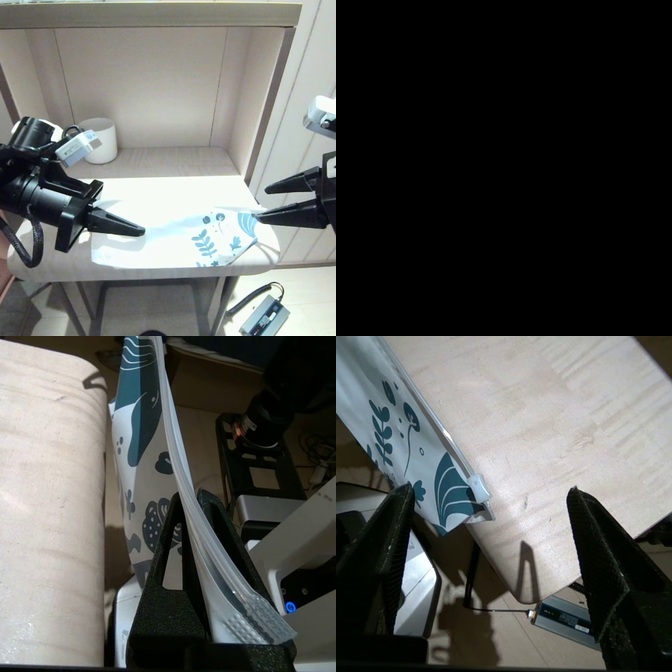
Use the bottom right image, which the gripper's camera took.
the point at (617, 360) z distance from camera: 10.9 inches
the point at (580, 632) depth value: 37.2 inches
Distance (the point at (560, 385), the point at (654, 420)): 3.3 inches
the point at (346, 456) depth estimate: 40.4 inches
lens-to-point at (581, 359) distance: 10.8 inches
the point at (617, 360) to the point at (580, 632) straight line: 33.7 inches
